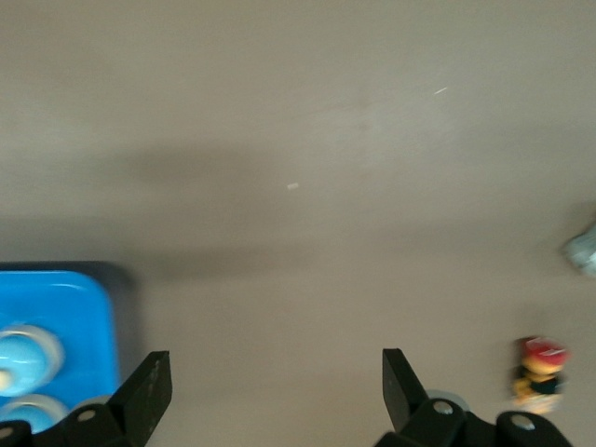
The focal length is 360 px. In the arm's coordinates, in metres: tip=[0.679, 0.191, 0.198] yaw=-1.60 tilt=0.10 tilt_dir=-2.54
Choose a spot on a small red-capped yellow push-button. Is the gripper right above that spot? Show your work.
Small red-capped yellow push-button: at (541, 371)
Spot straight below the gripper: (275, 246)
Error right in the image ≈ 0.278 m
Error up in the image ≈ -0.140 m
Image right, in the arm's axes = (cos(yaw), sin(yaw)) = (cos(-1.60), sin(-1.60)) = (-0.029, -1.000)
Image up, in the arm's axes = (-sin(yaw), cos(yaw)) = (1.000, -0.029)
Move = error right · image right + error up · image up = 0.278 · (-0.029, -1.000) + (-0.140) · (1.000, -0.029) = (-0.148, -0.274) m
New position = tip + move = (0.679, 0.191) + (-0.148, -0.274) = (0.531, -0.083) m
Distance to move = √((-0.148)² + (-0.274)²) = 0.311 m
Lined up (within 0.02 m)? 0.311 ≥ 0.02, so no
